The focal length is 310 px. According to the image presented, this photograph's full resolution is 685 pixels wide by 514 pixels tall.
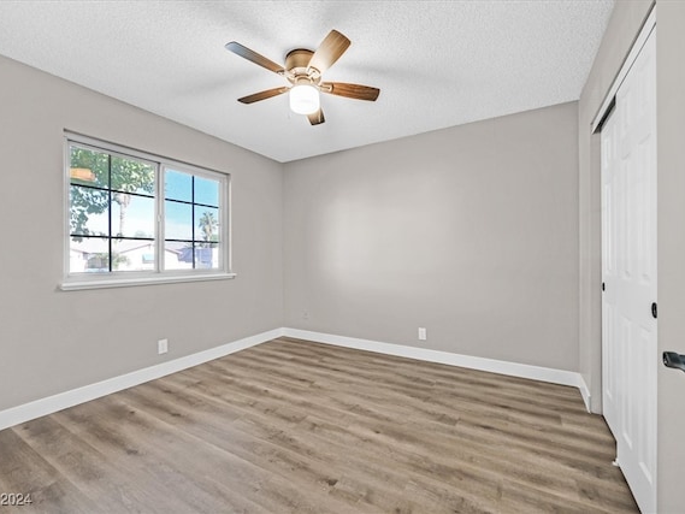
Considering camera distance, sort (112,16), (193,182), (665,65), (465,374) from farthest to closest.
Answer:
(193,182) → (465,374) → (112,16) → (665,65)

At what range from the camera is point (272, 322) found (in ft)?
14.4

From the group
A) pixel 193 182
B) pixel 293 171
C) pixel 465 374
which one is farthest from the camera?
pixel 293 171

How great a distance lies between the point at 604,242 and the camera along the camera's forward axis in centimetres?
200

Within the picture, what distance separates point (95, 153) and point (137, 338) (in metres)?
1.68

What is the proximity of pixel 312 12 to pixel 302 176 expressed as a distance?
2.67 meters

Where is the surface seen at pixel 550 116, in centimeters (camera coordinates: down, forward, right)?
(-128, 278, 190)

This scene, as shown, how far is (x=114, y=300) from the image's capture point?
2.76 meters

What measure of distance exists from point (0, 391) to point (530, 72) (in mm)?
4360

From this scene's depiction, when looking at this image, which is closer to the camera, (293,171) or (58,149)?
(58,149)

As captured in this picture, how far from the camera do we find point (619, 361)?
5.64 ft

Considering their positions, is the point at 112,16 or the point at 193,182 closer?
the point at 112,16

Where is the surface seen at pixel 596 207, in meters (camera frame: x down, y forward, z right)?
(-0.35, 2.15, 1.80)

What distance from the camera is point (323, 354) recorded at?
3677mm

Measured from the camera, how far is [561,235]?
275 centimetres

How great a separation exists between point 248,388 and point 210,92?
2.56 metres

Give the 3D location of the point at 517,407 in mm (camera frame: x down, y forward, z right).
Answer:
(1138, 2315, 1323)

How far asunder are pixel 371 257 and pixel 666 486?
303 centimetres

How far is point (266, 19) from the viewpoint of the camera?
183 centimetres

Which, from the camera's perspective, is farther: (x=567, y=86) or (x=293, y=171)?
(x=293, y=171)

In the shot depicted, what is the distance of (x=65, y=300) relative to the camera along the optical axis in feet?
8.08

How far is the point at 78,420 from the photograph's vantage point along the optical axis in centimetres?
224

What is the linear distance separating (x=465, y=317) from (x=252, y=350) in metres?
2.52
